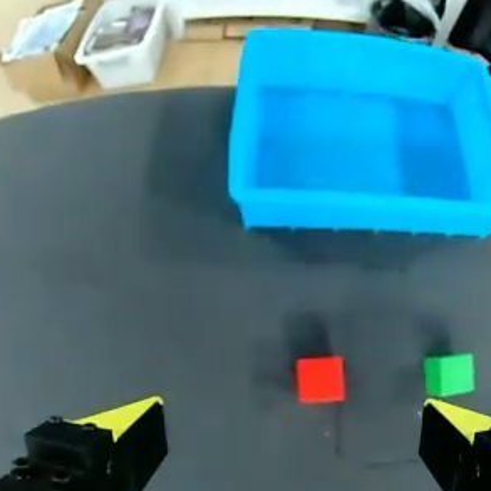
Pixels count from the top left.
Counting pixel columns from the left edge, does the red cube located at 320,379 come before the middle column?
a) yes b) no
b) no
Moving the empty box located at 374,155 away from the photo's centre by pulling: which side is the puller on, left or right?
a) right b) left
a) right
